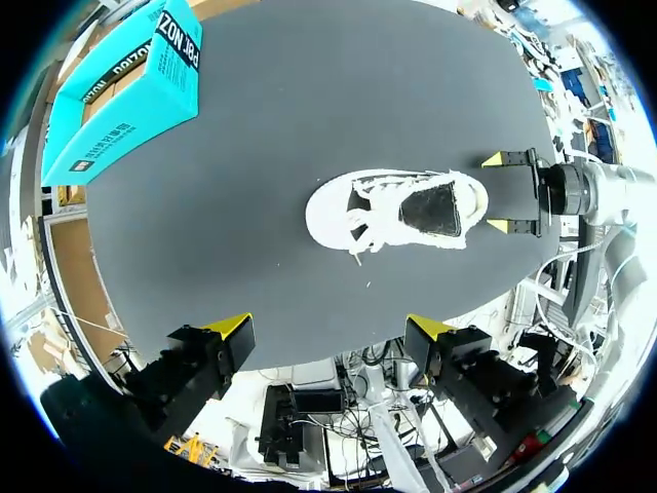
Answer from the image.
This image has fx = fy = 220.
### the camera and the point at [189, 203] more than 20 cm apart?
Yes

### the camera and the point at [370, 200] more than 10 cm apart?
Yes

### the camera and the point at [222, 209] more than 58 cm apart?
No

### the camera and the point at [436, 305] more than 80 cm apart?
No

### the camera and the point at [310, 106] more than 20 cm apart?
Yes

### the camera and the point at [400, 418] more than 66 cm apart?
Yes

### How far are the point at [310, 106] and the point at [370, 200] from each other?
16.6 cm

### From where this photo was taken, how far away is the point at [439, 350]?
7.1 cm

